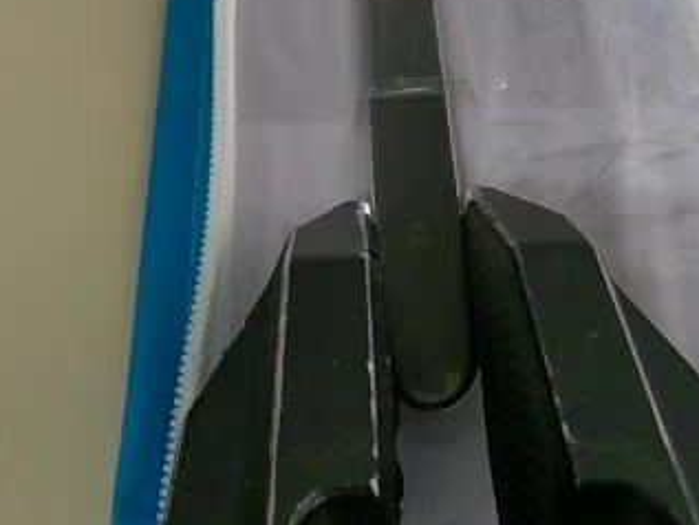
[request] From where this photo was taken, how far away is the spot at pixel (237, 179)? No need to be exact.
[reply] 104 mm
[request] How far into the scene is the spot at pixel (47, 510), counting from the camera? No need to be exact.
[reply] 91 mm
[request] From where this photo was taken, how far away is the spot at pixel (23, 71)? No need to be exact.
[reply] 107 mm
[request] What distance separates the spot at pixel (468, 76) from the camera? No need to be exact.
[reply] 108 mm
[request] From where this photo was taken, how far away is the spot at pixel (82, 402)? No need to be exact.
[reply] 94 mm
